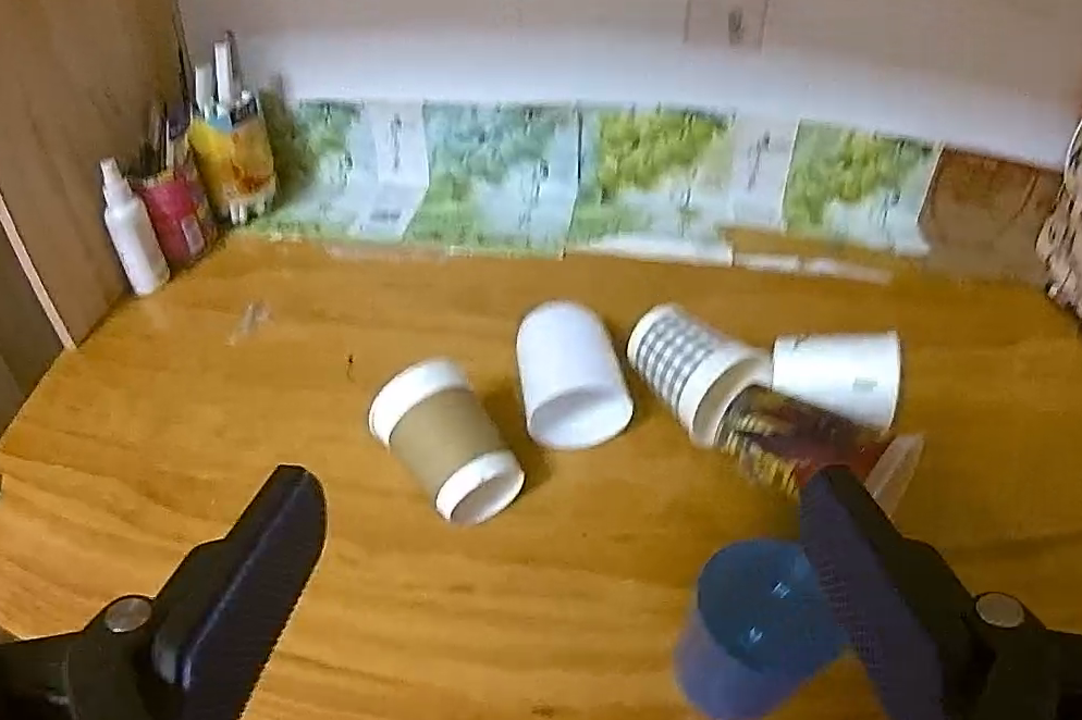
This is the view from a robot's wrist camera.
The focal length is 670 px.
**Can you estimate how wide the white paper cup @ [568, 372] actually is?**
6.3 cm

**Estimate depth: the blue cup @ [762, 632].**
24.0 cm

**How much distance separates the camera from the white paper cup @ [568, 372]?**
40.8 cm

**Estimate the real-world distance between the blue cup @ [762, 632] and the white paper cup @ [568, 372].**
20.6 cm

